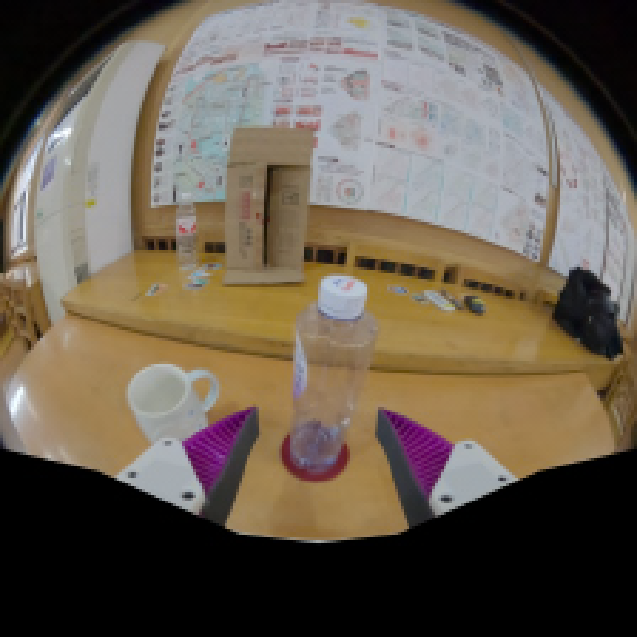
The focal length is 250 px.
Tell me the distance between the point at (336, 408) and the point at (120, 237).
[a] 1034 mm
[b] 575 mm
a
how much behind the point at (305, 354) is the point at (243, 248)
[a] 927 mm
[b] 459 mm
b
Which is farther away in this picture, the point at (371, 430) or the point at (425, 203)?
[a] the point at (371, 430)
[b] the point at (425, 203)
b
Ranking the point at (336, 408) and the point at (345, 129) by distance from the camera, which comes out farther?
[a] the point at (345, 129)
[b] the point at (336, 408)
a
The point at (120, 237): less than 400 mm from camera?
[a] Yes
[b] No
b
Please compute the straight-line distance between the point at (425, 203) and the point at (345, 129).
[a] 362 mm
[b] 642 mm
a
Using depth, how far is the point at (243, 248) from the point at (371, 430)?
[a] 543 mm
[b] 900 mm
a
